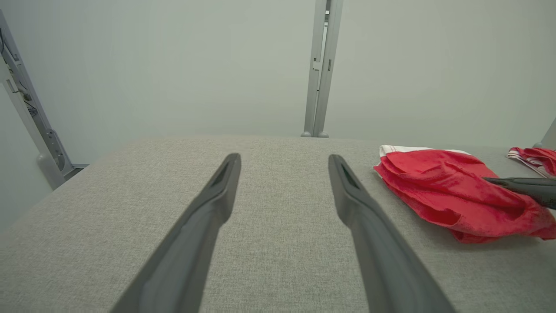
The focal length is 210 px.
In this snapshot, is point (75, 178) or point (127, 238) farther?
point (75, 178)

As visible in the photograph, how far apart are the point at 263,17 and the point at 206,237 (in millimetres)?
710

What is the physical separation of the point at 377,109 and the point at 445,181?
57.4cm

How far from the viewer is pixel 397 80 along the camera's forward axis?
71.8 cm

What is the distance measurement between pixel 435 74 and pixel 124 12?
3.354ft

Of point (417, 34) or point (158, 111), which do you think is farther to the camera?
point (158, 111)

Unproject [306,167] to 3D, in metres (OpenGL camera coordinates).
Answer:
(0.050, -0.031, -0.363)

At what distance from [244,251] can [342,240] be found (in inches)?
4.38

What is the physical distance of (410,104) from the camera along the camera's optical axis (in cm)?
75.8

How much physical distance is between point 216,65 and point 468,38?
820 millimetres

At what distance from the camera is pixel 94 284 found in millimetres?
193

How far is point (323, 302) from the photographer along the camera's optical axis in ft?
0.62

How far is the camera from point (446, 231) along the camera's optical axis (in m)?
0.25

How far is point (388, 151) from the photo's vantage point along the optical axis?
0.33m

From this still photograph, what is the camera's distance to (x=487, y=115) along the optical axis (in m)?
0.77

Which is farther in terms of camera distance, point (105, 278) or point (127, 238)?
point (127, 238)

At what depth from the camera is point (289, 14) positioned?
63.0 cm

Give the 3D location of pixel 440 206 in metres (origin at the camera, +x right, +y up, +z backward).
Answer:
(0.188, -0.067, -0.238)

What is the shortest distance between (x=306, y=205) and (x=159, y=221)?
0.19 meters

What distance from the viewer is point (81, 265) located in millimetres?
209

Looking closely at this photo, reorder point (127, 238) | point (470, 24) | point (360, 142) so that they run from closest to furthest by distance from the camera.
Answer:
point (127, 238)
point (360, 142)
point (470, 24)

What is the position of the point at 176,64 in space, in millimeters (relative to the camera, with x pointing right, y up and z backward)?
(-338, 283, -700)

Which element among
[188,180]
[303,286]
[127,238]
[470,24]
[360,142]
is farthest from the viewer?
[470,24]
